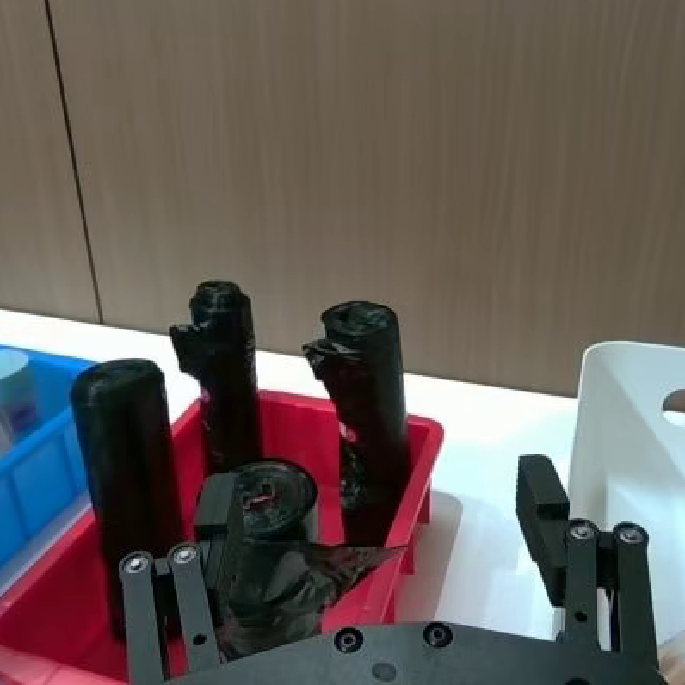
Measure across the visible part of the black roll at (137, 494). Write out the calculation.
True size: about 4.2 cm
Edges: (91, 503), (176, 488)
Size in the image = sqrt((176 - 91)^2 + (503 - 488)^2) = 86 px
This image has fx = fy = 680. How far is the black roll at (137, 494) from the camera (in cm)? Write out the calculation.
Depth = focal length * true size / size in the image = 680 * 4.2 / 86 = 33.2 cm
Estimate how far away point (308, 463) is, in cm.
48.9
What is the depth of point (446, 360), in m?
0.641
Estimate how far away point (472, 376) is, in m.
0.639
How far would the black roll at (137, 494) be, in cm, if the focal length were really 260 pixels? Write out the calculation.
Depth = focal length * true size / size in the image = 260 * 4.2 / 86 = 12.7 cm
